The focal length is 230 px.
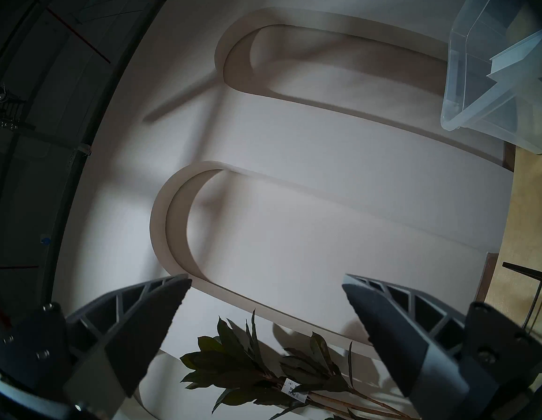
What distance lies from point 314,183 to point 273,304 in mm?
823

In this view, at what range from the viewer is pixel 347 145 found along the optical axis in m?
1.312

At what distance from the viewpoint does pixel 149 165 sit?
1529 mm

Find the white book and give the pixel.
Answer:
[513,56]

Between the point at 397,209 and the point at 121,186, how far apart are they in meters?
1.820

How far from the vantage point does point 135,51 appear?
5.646 ft

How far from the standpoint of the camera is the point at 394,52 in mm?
1510

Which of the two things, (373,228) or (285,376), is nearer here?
(285,376)

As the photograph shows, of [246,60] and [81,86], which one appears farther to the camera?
[81,86]

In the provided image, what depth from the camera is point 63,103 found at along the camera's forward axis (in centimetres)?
217.2

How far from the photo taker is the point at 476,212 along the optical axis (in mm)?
1157

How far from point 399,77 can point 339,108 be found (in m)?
0.507

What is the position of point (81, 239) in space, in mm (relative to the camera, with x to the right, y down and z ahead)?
(-1470, 225, 1569)

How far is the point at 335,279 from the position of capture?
55.25 inches

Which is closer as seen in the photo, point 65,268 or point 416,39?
point 416,39

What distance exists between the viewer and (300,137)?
1367mm

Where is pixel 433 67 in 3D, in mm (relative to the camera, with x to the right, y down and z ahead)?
(1202, -1056, 1444)

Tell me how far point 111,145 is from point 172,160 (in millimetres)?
596
